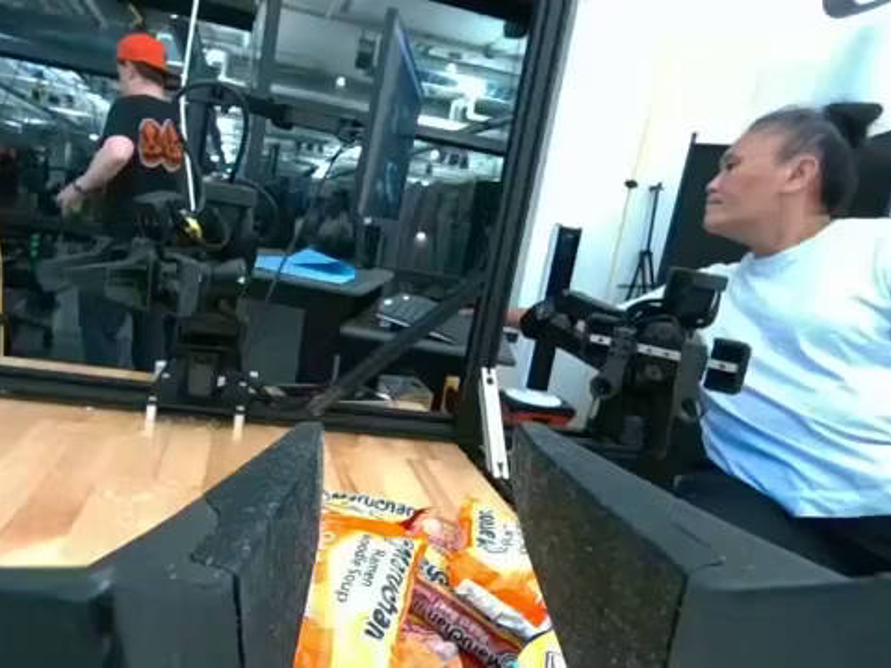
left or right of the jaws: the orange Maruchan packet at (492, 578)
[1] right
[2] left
[1]
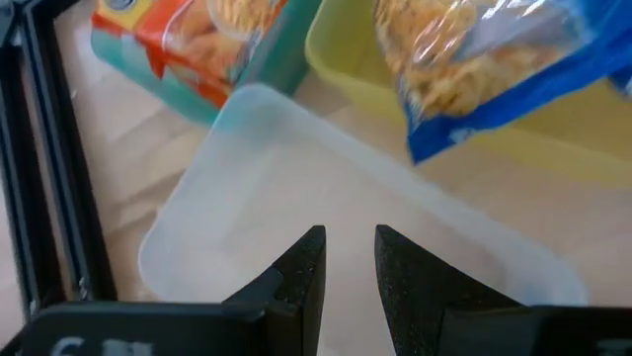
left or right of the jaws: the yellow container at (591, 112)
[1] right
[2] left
[1]
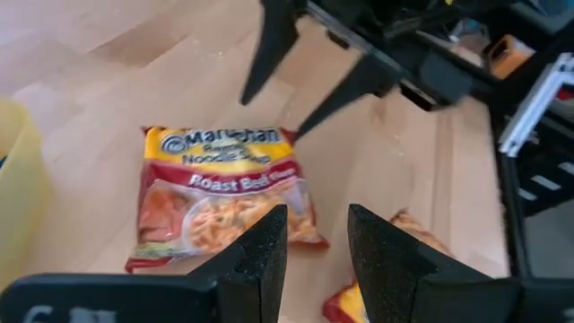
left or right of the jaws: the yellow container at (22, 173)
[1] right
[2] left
[2]
